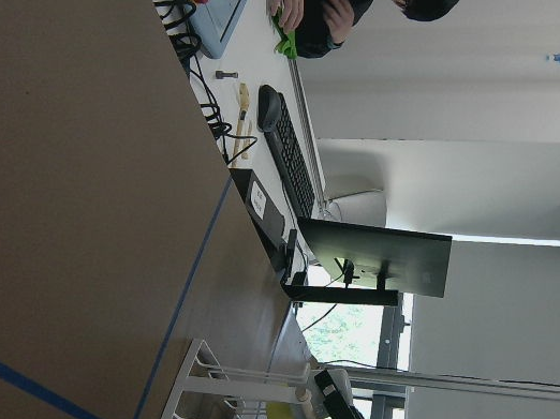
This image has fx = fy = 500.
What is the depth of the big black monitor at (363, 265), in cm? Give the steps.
Physical span ≈ 30.8 cm
Opposite edges: (318, 260), (445, 275)
Span in pixels = √((445 - 318)² + (275 - 260)²) = 128 px
Distance = focal length · physical span / span in pixels = 500 · 30.8 / 128 = 120.3 cm
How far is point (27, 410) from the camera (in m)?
0.41
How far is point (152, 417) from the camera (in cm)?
59.7
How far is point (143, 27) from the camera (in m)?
0.54
